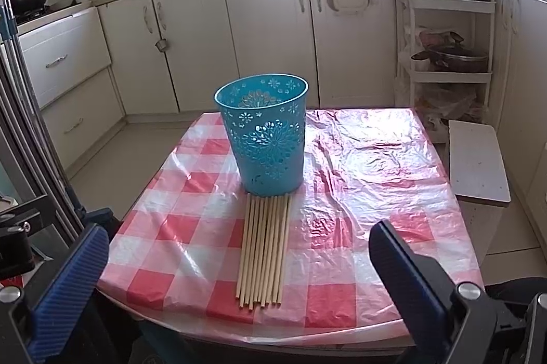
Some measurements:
Operator: In the real world, how wide is the teal basket?
[A] 4.0 cm [B] 17.5 cm [C] 10.7 cm [D] 6.6 cm
Robot: [C]
Operator: Work out how long the teal basket is.
[A] 41.1 cm [B] 60.1 cm [C] 19.3 cm [D] 28.1 cm
Robot: [C]
